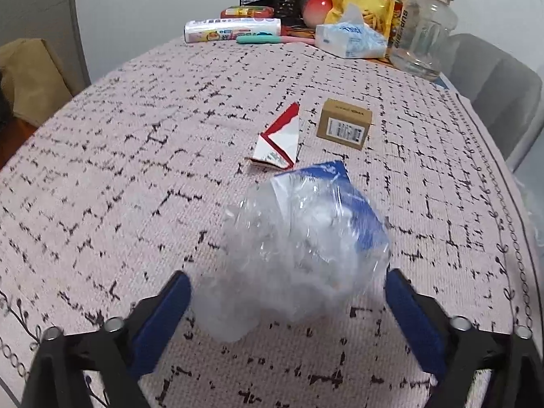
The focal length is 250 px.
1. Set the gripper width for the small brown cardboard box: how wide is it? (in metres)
Roughly 0.045 m.
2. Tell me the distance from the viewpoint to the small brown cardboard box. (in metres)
Roughly 0.214 m from the viewpoint.
